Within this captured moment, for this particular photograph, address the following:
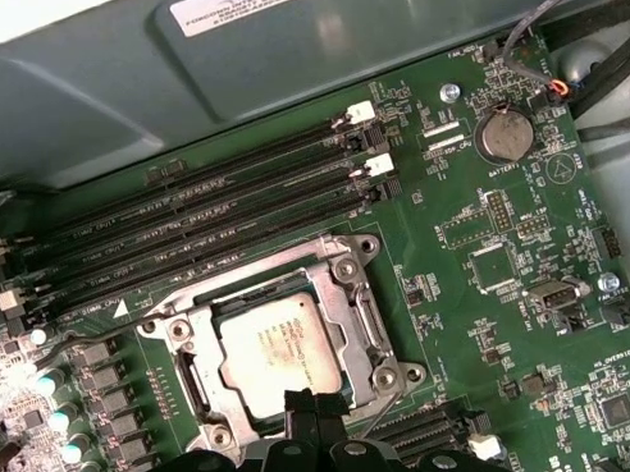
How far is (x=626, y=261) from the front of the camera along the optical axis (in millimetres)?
229

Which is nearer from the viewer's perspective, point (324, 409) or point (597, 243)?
point (324, 409)

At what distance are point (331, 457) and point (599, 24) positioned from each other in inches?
8.49

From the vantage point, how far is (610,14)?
0.731 feet

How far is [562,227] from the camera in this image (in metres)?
0.212

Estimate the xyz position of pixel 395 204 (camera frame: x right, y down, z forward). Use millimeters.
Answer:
(32, -13, 206)

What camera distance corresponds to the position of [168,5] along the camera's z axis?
0.083 meters

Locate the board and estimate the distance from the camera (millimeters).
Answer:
(489, 275), 211 millimeters

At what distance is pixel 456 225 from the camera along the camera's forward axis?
0.209 meters

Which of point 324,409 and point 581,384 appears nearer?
point 324,409

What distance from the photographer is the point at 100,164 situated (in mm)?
193

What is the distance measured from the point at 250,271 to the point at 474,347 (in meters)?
0.097

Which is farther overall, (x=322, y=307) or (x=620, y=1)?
(x=620, y=1)

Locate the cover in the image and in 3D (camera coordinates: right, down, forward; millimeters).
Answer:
(331, 296), at (6, 23, 199)

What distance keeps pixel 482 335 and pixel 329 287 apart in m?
0.067

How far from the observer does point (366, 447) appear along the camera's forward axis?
11.4cm

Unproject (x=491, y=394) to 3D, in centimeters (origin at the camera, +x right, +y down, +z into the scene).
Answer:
(7.2, 6.5, 21.4)

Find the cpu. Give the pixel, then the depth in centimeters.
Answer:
(283,346), 19.9 centimeters

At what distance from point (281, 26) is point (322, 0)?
0.036 feet

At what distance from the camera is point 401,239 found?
0.208 metres
